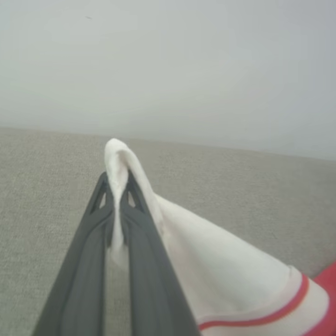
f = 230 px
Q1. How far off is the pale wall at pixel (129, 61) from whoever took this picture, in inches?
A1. 18.5 inches.

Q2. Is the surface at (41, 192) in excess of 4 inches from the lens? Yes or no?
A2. Yes.

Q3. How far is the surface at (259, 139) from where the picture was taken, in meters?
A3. 0.665 meters.

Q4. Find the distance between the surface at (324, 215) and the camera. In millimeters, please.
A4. 332 millimeters.

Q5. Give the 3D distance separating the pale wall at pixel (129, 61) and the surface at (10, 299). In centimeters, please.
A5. 45.5 centimeters.

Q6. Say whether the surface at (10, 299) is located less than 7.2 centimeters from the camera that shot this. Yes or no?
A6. No.

